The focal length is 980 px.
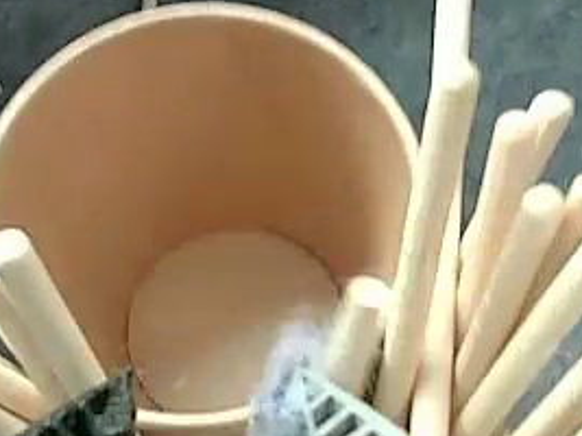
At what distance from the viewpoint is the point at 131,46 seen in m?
0.18

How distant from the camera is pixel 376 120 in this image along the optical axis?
180mm

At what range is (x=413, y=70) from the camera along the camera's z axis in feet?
1.24

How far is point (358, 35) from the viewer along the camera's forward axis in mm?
385

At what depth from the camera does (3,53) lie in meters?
0.39

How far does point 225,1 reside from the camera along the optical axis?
39.7 cm

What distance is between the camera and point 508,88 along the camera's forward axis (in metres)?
0.37

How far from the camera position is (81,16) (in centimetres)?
39.5

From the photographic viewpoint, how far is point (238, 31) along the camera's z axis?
181 mm

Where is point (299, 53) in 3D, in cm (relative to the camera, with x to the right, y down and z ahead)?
(0.1, -3.0, 18.2)
